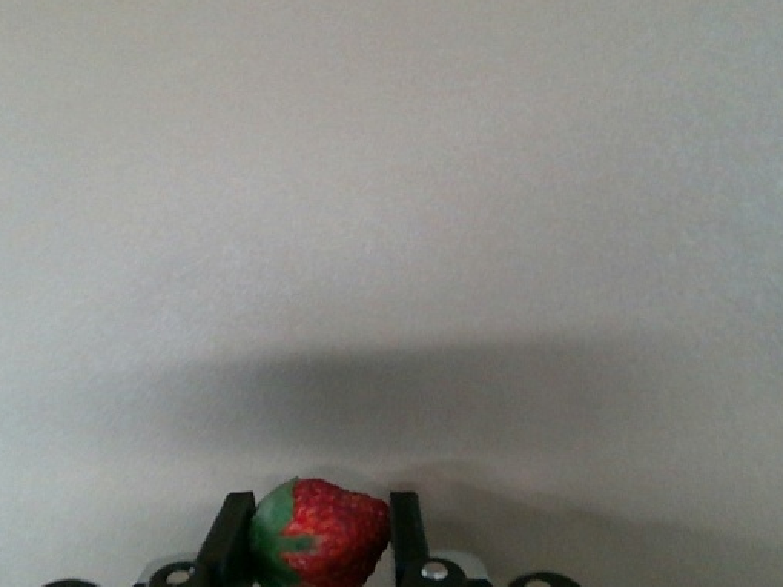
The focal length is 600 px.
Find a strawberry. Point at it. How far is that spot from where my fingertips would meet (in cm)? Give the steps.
Where the fingertips would meet: at (322, 524), depth ≈ 16.4 cm
Strawberry: at (321, 546), depth ≈ 13.7 cm
Forward = object depth - fingertip depth = 13.7 - 16.4 = -2.7 cm
Right of the fingertips ≈ 0.2 cm
Down from the fingertips ≈ -0.5 cm
Straight-line distance = sqrt(forward^2 + right^2 + down^2) = sqrt((-2.7)^2 + 0.2^2 + (-0.5)^2) = 2.8 cm
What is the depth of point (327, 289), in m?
0.180
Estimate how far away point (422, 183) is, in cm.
16.7
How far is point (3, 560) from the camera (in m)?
0.244
